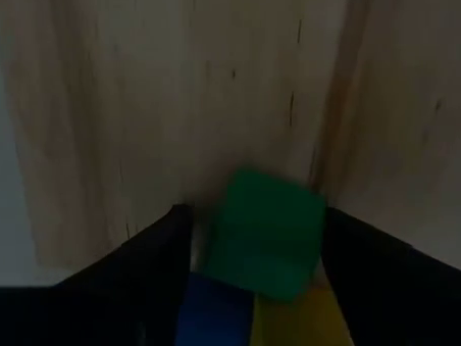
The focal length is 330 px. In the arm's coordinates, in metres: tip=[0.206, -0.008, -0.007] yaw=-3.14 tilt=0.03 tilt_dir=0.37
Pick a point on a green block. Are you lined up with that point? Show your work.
Green block: pixel (266, 229)
Going straight down, the gripper lands at: (260, 223)
Error right in the picture ≈ 0.000 m
Error up in the picture ≈ 0.010 m
Picture right, in the arm's axes = (cos(yaw), sin(yaw)) = (cos(-3.14), sin(-3.14)) = (-1.000, -0.002)
Picture up, in the arm's axes = (-sin(yaw), cos(yaw)) = (0.002, -1.000)
Move = error right × picture right + error up × picture up = 0.000 × (-1.000, -0.002) + 0.010 × (0.002, -1.000) = (0.000, -0.010) m
Target = tip + move = (0.206, -0.008) + (0.000, -0.010) = (0.206, -0.018) m
Length of the move = √(0.000² + (-0.010)²) = 0.010 m
Lined up (within 0.02 m)? 0.010 < 0.02, so yes
